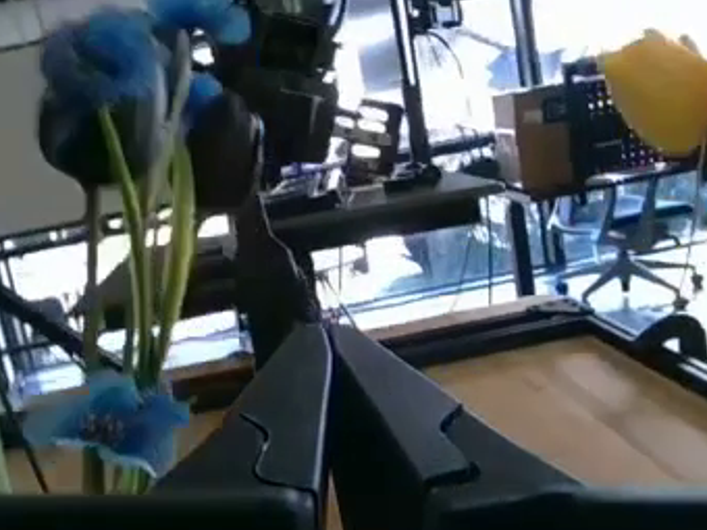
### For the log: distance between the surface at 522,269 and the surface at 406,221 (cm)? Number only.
181

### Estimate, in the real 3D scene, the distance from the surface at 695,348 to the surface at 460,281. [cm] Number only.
276

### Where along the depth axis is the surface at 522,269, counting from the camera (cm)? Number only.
288

